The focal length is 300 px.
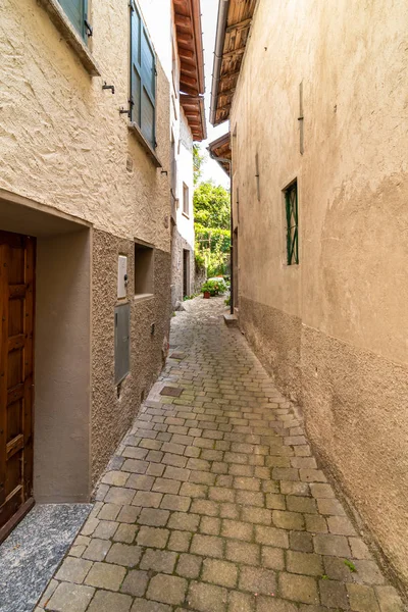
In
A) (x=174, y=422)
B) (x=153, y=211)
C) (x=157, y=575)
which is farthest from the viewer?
(x=153, y=211)

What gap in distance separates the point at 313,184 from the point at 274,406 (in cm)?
292

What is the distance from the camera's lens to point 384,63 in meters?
1.88

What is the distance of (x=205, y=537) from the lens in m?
2.19

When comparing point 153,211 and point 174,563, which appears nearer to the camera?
point 174,563

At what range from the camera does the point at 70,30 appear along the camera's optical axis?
1995 mm

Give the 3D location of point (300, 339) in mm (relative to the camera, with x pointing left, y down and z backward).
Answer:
(-1229, 423, -3873)

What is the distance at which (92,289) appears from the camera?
253 cm

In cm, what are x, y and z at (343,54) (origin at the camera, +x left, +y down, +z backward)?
(-112, -202, -245)

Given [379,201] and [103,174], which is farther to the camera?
[103,174]

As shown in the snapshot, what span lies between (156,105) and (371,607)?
6003 mm

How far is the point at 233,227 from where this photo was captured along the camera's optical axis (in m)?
11.4

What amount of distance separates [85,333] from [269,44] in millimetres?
5829

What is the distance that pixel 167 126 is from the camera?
5.58 m

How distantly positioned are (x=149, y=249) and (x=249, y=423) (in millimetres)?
2901

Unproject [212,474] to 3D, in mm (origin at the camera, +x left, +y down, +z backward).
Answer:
(-82, 1593, -2865)

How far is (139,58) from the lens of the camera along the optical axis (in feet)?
12.1

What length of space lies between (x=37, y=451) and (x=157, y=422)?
5.07ft

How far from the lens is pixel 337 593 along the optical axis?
181cm

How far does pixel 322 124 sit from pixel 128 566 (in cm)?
388

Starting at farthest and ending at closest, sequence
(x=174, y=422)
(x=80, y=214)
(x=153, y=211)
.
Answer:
(x=153, y=211), (x=174, y=422), (x=80, y=214)

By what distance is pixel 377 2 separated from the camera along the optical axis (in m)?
1.93

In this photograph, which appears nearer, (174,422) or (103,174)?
(103,174)
